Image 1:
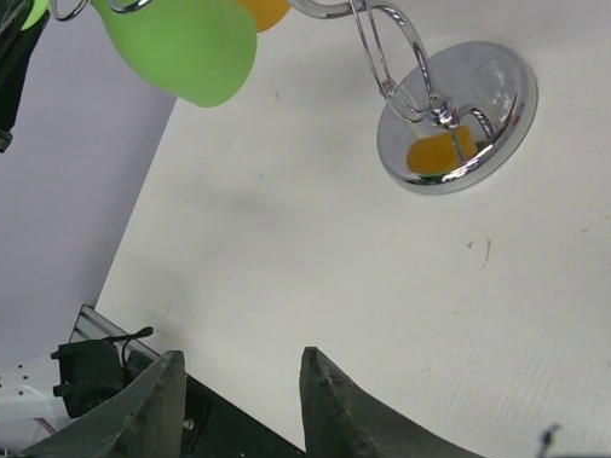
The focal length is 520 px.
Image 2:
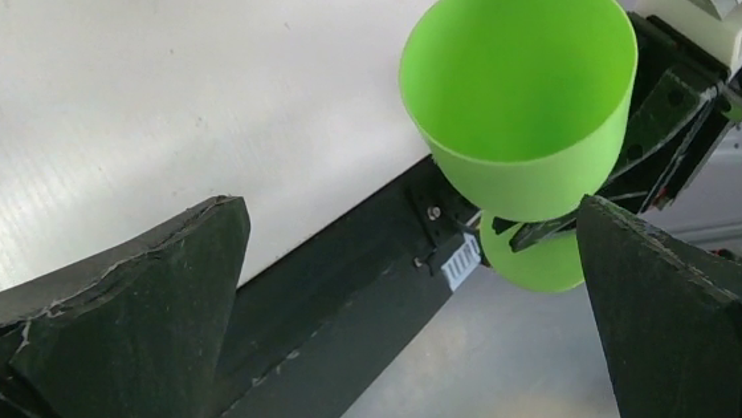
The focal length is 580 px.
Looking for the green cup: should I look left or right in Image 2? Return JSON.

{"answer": "right"}

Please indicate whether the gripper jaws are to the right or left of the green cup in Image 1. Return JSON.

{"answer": "right"}

